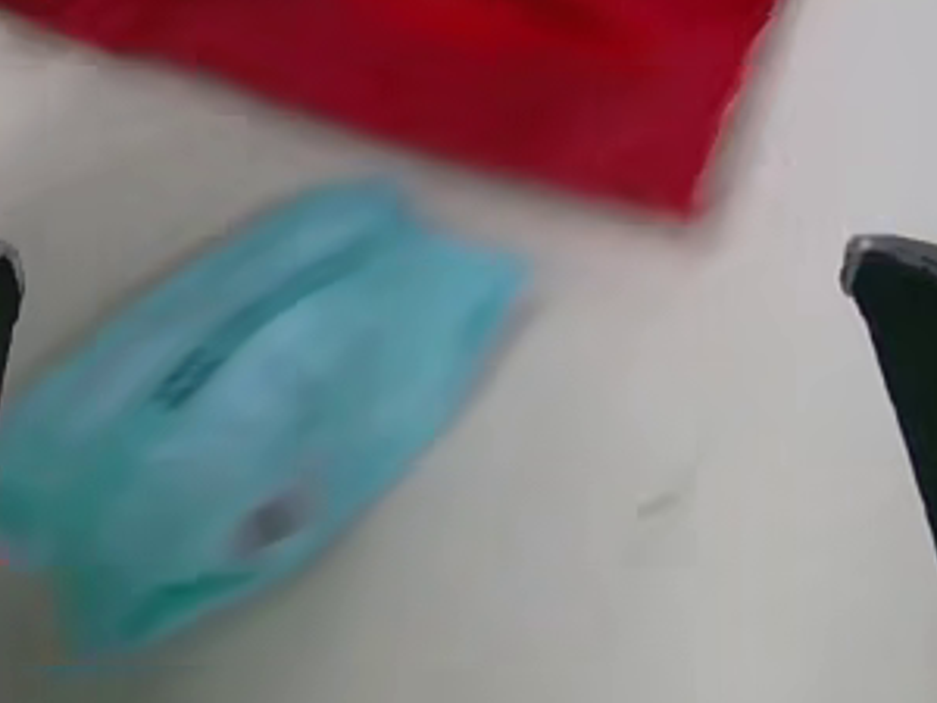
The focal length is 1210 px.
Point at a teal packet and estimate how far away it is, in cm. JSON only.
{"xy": [251, 401], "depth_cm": 21.5}
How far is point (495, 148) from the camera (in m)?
0.266
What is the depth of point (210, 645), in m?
0.205
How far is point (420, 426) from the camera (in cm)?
22.4
